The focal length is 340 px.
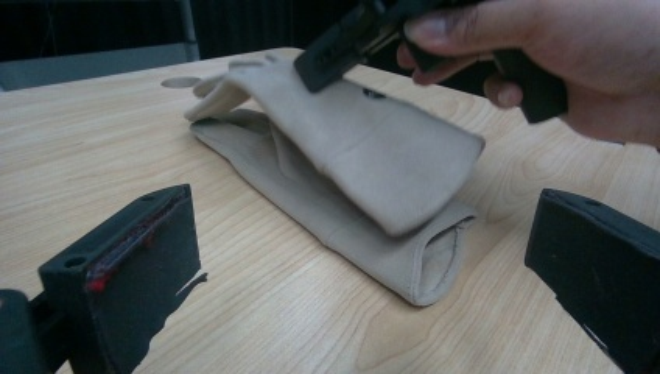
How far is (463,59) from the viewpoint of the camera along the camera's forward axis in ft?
0.606

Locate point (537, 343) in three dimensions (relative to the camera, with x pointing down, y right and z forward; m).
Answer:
(0.068, 0.090, 0.145)

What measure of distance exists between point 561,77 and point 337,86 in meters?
0.120

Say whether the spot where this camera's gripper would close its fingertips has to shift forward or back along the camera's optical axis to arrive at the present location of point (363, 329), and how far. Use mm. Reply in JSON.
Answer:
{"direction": "forward", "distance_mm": 34}

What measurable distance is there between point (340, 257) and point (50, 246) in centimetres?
15.6

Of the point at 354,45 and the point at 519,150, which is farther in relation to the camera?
the point at 519,150

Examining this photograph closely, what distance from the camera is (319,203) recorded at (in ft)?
0.711

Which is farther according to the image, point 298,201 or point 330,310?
point 298,201

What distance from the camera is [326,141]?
19.7cm

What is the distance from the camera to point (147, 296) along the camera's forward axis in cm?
7.1

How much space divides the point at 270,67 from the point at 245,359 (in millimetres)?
178

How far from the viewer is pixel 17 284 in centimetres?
15.9

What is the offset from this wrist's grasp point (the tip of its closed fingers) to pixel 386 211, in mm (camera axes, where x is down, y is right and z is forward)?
(5, 20, 64)

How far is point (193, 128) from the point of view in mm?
290

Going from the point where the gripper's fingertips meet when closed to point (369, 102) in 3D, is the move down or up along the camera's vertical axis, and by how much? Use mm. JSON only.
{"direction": "up", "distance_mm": 59}

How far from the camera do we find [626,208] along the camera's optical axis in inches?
9.12

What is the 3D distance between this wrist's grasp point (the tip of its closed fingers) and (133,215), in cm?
6.6

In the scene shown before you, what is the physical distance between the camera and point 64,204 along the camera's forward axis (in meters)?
0.211

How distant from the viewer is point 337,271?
175 millimetres

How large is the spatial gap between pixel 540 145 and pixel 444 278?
210 mm

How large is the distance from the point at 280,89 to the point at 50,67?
1126 mm

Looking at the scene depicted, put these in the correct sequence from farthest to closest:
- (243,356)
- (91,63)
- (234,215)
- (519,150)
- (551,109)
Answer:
(91,63) > (519,150) > (234,215) > (551,109) > (243,356)

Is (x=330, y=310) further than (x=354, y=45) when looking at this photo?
No

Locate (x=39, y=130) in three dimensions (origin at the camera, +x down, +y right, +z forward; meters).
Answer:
(-0.051, -0.257, 0.296)

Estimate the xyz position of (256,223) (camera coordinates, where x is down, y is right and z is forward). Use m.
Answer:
(0.022, -0.045, 0.204)

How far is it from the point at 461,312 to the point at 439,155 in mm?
81

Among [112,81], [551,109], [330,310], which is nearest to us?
[330,310]
